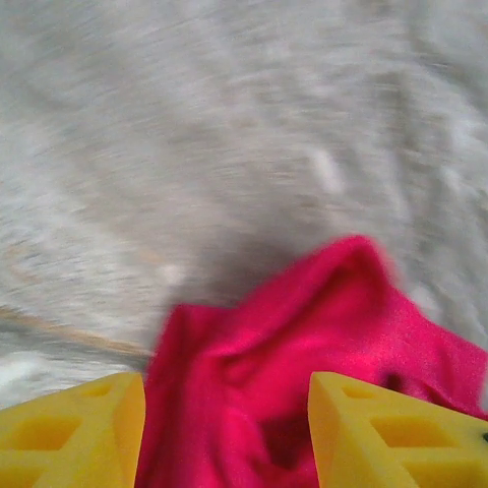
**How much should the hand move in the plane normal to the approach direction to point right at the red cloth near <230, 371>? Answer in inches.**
0.1 inches right; 2.8 inches down

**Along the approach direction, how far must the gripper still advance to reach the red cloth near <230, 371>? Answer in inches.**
About 3.3 inches

